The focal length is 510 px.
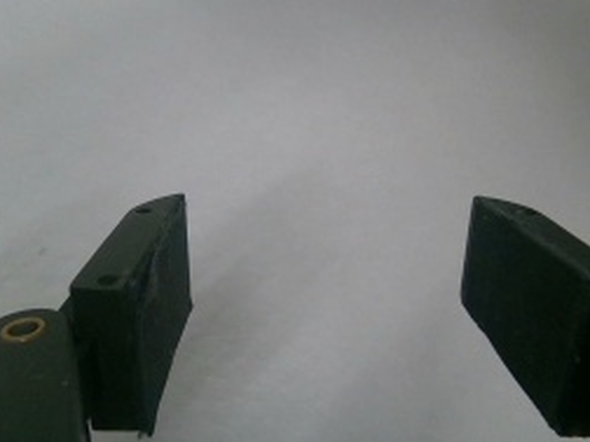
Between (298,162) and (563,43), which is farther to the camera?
(563,43)

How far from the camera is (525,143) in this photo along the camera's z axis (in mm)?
202

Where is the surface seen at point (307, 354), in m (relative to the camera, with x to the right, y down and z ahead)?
(0.003, 0.037, 0.141)

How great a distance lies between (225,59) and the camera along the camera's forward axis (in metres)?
0.174

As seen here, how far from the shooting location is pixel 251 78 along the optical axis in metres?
0.174

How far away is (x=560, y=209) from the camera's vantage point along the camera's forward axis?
0.634ft

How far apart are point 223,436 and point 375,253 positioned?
71mm

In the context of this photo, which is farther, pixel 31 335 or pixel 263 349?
pixel 263 349

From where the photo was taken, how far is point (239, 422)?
12.9cm

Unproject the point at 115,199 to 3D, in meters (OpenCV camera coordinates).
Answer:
(-0.051, -0.006, 0.142)

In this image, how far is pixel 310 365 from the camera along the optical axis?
0.140 meters

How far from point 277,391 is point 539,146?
143 millimetres

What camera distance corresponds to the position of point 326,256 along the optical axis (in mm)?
155

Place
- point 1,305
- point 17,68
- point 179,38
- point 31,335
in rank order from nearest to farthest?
point 31,335
point 1,305
point 17,68
point 179,38

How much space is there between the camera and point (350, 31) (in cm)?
19.8

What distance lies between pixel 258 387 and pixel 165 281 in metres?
0.060

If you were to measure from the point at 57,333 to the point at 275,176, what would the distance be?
4.01 inches

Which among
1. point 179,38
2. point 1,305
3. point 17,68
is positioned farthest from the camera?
point 179,38

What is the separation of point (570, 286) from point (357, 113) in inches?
4.65

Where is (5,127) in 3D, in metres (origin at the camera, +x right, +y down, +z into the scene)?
(-0.082, -0.027, 0.141)

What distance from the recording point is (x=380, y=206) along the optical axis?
0.169m

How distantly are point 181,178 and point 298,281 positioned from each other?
46 millimetres

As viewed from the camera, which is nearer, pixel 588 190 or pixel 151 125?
pixel 151 125
